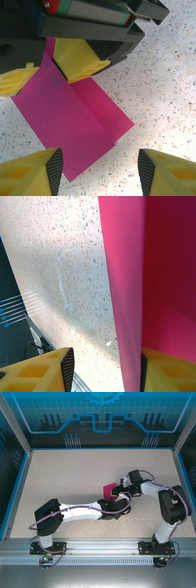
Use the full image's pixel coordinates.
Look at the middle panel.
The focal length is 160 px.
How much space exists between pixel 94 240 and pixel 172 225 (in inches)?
3.15

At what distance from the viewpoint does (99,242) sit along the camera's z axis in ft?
0.489

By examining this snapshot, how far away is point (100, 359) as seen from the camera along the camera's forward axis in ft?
0.778

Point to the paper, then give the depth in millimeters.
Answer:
[182, 277], 94 millimeters

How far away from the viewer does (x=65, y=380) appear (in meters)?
0.078

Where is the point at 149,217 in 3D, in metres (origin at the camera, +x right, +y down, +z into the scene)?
(0.032, -0.047, 0.097)

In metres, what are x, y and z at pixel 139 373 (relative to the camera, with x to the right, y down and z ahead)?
(0.021, 0.040, 0.079)

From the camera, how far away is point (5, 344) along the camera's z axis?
0.734m

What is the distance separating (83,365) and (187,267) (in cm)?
28.5

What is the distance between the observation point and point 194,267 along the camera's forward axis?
0.283ft

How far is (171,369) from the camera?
0.068 metres

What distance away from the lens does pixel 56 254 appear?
0.234 meters

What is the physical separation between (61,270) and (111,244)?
125 mm

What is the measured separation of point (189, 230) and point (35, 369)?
0.102 m

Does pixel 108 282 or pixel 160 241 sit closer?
pixel 160 241

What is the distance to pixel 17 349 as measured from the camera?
2.528ft

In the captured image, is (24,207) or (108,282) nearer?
(108,282)

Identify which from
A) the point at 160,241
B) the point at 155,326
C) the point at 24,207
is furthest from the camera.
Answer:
the point at 24,207
